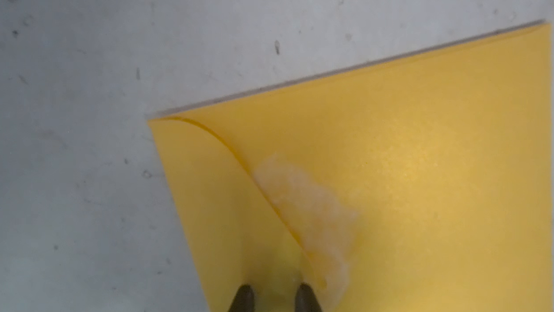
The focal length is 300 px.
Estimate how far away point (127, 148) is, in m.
0.087
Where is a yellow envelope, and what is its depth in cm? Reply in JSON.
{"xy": [367, 181], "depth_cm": 8.8}
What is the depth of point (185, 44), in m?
0.080
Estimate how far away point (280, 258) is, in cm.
9.4
